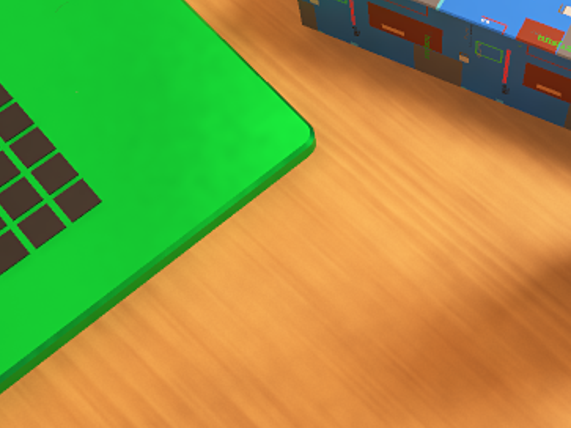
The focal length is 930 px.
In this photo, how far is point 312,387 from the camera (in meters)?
0.406

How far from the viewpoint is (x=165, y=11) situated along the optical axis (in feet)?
1.606

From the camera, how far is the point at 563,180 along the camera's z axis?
17.00 inches

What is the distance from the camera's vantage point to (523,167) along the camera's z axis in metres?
0.438

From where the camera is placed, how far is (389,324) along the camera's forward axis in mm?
413

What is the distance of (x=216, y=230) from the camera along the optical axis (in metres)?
0.445

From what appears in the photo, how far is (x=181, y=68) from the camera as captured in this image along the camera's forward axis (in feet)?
1.551
